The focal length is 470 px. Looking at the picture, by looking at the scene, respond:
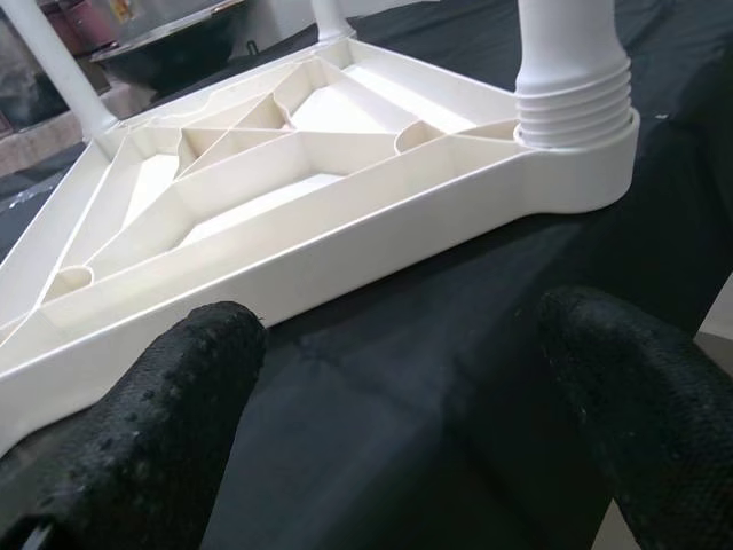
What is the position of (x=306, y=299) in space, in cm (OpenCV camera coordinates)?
(-2.8, 1.1, 20.3)

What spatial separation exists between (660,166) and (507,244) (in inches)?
3.52

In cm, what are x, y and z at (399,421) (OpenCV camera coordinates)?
(1.0, 5.3, 16.7)

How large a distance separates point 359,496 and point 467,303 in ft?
0.279

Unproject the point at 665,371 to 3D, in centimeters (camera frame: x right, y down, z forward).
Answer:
(4.2, 1.4, 6.6)

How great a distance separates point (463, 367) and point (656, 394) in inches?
4.33

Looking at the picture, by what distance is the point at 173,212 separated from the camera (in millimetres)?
289

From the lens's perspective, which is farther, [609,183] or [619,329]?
[609,183]

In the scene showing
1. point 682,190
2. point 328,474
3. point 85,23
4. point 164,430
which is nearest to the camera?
point 164,430

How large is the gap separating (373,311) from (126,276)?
0.113 metres

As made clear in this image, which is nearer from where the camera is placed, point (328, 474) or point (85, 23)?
point (328, 474)

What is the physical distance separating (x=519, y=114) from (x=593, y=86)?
0.104 ft

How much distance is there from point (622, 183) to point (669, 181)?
4.3cm

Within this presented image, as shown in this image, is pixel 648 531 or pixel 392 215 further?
pixel 392 215

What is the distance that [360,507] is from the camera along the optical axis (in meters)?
0.154

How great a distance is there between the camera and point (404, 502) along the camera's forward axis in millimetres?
157

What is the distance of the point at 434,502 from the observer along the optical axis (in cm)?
15.9

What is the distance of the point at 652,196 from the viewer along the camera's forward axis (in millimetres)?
220

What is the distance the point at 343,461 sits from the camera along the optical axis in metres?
0.160

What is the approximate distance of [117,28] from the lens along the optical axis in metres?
0.910

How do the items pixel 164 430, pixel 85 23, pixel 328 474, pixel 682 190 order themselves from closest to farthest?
pixel 164 430
pixel 328 474
pixel 682 190
pixel 85 23

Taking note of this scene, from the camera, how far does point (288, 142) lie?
0.974ft

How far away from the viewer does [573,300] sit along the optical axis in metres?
0.088
